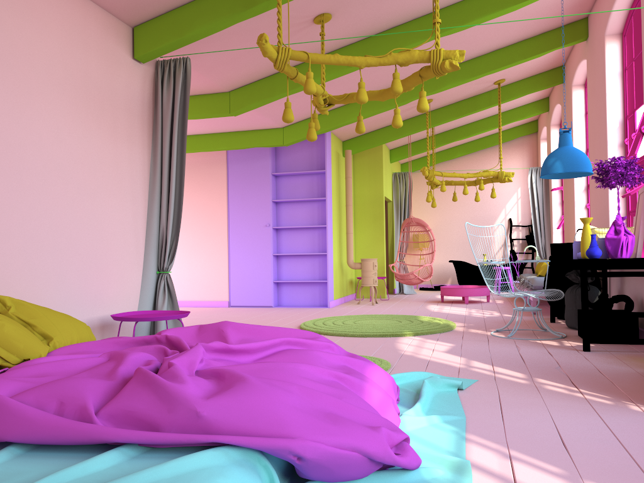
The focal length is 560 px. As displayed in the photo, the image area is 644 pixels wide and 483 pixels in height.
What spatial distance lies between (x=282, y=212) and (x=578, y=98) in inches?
207

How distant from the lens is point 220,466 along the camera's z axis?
1.78m

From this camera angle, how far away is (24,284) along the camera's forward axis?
12.2ft

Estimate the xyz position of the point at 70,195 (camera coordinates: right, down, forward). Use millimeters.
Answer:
(-1871, -391, 4142)

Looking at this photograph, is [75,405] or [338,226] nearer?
[75,405]

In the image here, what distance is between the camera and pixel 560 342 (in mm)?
5432

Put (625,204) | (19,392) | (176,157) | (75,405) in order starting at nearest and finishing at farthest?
(75,405) → (19,392) → (176,157) → (625,204)

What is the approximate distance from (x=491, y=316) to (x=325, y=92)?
14.2 feet

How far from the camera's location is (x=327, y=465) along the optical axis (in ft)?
6.31

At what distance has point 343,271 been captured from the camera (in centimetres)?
1054

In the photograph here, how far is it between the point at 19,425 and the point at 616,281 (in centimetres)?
639

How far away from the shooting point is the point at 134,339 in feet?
9.90

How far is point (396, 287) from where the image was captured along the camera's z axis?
1236cm

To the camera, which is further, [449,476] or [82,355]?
[82,355]

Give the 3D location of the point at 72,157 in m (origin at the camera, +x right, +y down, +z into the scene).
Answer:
(-1.87, -0.68, 4.18)

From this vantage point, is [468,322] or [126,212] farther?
[468,322]

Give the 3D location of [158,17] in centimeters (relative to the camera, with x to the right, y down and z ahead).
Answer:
(-142, -201, 487)

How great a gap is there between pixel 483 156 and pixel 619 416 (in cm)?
1182

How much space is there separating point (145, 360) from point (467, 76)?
6.92 metres

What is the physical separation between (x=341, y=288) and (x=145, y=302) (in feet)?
18.8

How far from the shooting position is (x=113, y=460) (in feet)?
5.86

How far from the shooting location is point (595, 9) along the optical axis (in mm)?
7229

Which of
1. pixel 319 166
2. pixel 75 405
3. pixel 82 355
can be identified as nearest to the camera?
pixel 75 405
